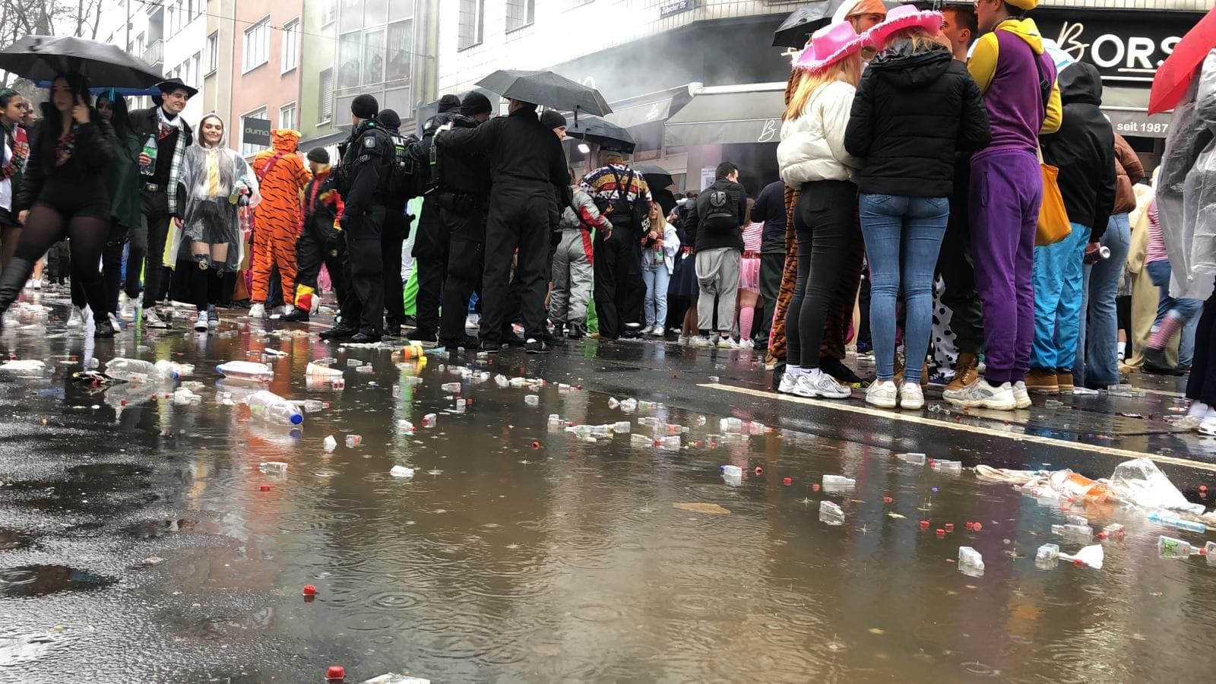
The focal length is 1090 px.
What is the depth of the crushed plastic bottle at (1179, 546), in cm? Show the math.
Edge pixels: (1156, 544), (1201, 554)
Actual span ≈ 11.8 cm
Span in pixels = √((1201 - 1156)² + (554 - 544)²) = 46 px
Depth = focal length × actual span / span in pixels = 1090 × 11.8 / 46 = 279.6 cm
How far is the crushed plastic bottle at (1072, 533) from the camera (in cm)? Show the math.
Edge pixels: (1051, 529), (1093, 534)
Actual span ≈ 11.7 cm
Span in pixels = √((1093 - 1051)² + (534 - 529)²) = 42 px
Depth = focal length × actual span / span in pixels = 1090 × 11.7 / 42 = 303.6 cm
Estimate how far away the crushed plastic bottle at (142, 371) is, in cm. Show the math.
Edge pixels: (105, 368), (180, 373)
Actual span ≈ 38.0 cm
Span in pixels = √((180 - 105)² + (373 - 368)²) = 75 px
Depth = focal length × actual span / span in pixels = 1090 × 38.0 / 75 = 552.3 cm
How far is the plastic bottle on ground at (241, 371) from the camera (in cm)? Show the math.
Edge pixels: (215, 367), (273, 374)
Actual span ≈ 30.2 cm
Span in pixels = √((273 - 215)² + (374 - 367)²) = 58 px
Depth = focal length × actual span / span in pixels = 1090 × 30.2 / 58 = 567.6 cm
